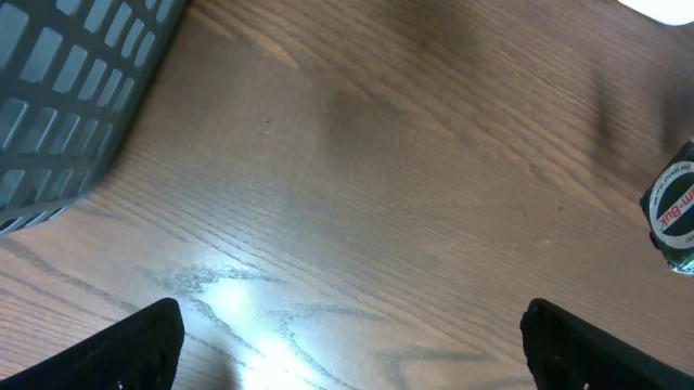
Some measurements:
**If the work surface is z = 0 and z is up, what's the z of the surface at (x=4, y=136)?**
14.1 cm

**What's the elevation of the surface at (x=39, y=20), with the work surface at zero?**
15.4 cm

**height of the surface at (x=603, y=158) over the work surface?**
0.0 cm

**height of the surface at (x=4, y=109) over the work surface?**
14.9 cm

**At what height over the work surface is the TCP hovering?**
23.0 cm

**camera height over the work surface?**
32.3 cm

